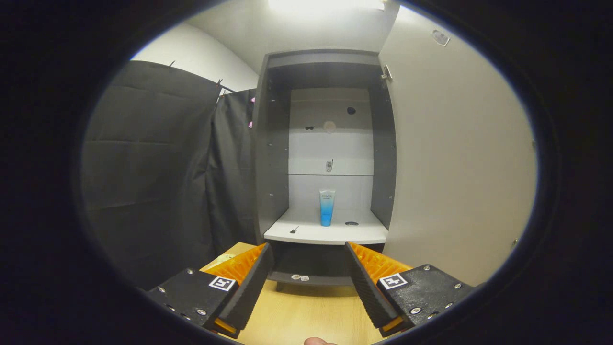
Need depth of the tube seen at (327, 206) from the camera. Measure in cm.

45.5cm

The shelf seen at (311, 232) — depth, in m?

0.415m

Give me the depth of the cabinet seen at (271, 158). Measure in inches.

17.8in

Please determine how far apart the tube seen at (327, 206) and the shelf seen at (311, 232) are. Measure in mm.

98mm

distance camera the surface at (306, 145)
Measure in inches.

24.3in

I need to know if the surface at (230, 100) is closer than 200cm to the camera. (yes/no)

yes

